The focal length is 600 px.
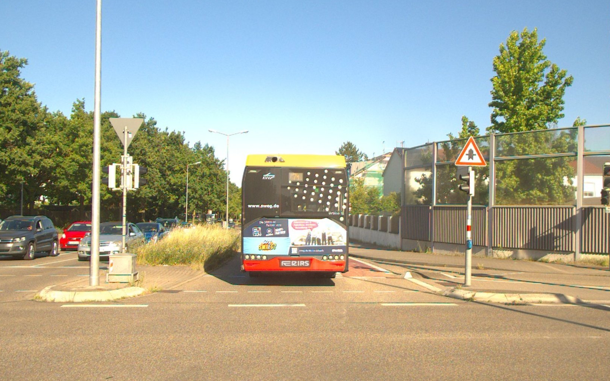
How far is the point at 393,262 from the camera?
27.5 meters

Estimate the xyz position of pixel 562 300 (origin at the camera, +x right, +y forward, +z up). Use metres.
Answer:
(5.22, 12.18, -2.12)

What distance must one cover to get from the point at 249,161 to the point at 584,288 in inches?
351

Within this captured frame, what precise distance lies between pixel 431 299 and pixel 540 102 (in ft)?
66.9

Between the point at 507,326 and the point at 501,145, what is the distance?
2155 centimetres

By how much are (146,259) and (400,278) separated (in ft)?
26.8

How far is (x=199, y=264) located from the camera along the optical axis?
19.3 m

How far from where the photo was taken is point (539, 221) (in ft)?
83.8

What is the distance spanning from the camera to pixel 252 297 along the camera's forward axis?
12.9 m

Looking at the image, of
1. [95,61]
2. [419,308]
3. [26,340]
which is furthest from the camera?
[95,61]

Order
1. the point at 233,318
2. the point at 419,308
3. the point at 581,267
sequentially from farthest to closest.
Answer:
the point at 581,267 → the point at 419,308 → the point at 233,318

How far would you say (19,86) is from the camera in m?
43.0

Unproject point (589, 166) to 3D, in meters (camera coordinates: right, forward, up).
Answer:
(11.48, 24.28, 0.92)

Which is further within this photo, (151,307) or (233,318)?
(151,307)

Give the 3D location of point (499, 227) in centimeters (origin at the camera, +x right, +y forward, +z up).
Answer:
(869, 2690, -156)

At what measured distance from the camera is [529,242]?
25832 mm

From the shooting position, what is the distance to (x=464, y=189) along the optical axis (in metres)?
29.4

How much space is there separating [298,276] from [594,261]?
14913 mm

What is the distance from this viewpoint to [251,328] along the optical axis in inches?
347

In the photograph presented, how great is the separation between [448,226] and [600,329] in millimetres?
20868

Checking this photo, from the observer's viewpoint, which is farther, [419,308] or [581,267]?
[581,267]

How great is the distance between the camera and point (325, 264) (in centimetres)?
1369
